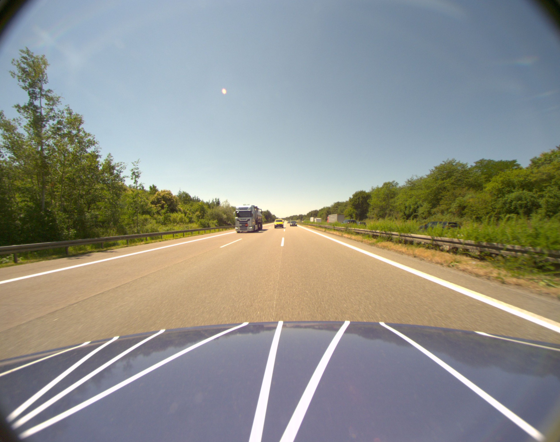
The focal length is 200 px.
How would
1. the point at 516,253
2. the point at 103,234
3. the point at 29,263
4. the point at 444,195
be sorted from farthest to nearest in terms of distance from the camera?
1. the point at 444,195
2. the point at 103,234
3. the point at 29,263
4. the point at 516,253

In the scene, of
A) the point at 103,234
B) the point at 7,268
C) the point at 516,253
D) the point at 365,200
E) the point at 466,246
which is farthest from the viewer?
the point at 365,200

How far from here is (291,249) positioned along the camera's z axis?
10.8 meters

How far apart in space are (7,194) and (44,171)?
6.88 ft

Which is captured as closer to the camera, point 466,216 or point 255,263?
point 255,263

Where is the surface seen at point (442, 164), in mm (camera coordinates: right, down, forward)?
(33492, -12082, 40797)

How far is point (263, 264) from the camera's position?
7.58m

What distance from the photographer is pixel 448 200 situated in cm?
3659

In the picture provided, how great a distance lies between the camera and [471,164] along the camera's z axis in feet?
142

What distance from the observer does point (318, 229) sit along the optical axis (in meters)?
32.0

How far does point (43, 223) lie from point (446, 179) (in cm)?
5644

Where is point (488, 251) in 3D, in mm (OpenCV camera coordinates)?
(6353, 866, 6016)

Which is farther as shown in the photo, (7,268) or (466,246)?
(7,268)

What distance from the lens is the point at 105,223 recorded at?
22.5 metres

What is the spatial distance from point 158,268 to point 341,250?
27.8 feet

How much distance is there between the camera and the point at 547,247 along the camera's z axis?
4.54 metres

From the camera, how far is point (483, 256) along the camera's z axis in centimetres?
734

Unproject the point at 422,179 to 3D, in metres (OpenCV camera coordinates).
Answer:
(35.39, -10.98, 49.09)

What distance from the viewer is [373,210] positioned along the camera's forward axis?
70.7m

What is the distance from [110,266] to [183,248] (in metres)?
4.76

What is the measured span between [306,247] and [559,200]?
2865cm

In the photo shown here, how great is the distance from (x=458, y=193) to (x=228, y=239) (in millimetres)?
40694

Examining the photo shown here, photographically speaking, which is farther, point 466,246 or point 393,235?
point 393,235
